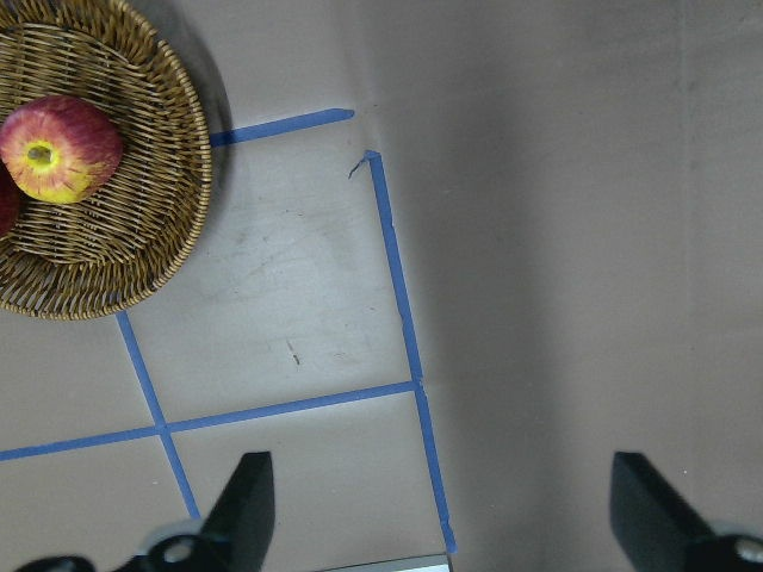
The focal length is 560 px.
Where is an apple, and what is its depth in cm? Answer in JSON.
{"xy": [60, 143], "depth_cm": 35.8}
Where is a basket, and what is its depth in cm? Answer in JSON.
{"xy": [80, 261], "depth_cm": 44.1}
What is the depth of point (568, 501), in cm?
52.4
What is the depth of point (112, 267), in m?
0.439
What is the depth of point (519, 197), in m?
0.433
